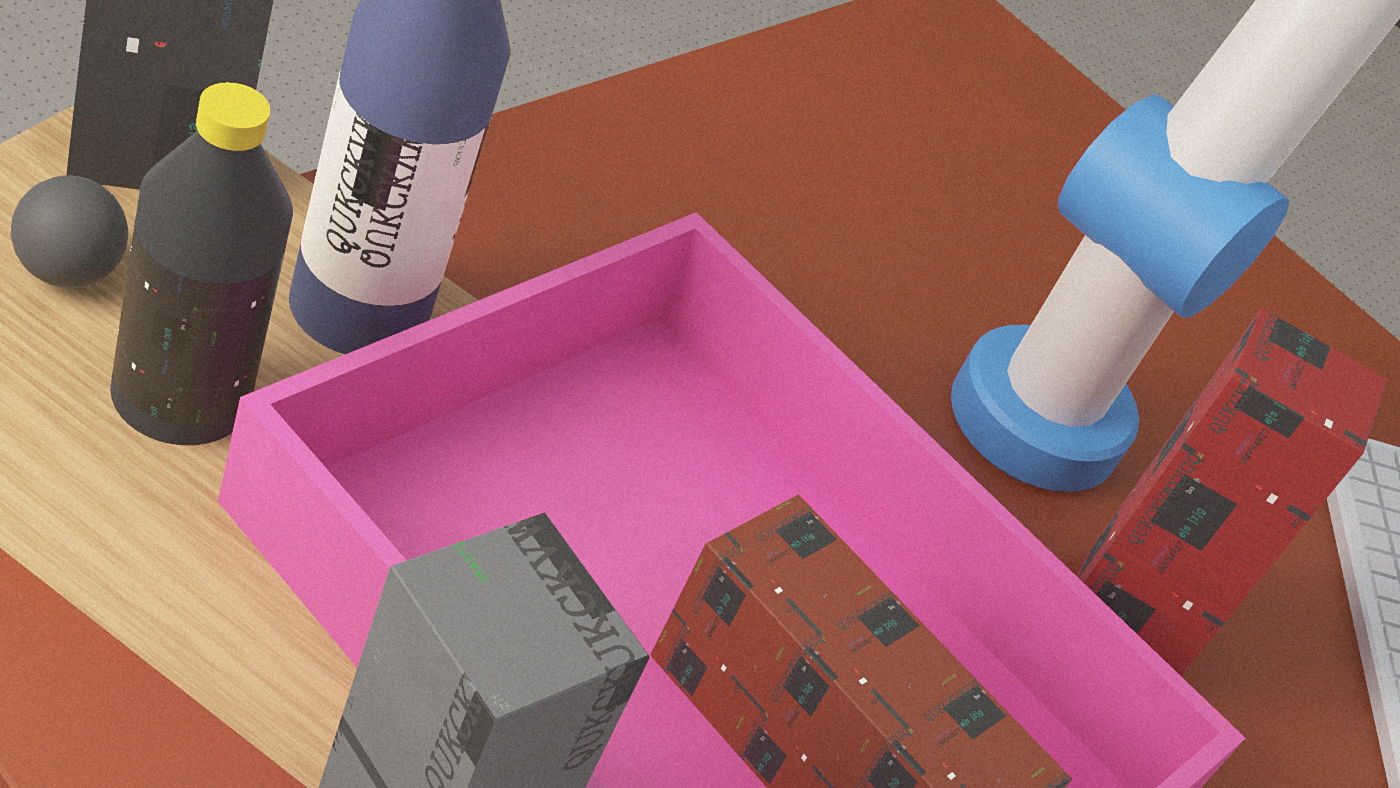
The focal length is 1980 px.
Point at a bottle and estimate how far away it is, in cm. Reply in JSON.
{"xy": [202, 275], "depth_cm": 88.5}
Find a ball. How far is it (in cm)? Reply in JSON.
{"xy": [69, 231], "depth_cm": 97.2}
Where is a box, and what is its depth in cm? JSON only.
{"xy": [1232, 486], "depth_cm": 96.6}
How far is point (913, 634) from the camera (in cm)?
90.2
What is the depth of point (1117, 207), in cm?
102.7
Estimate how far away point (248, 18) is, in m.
1.002
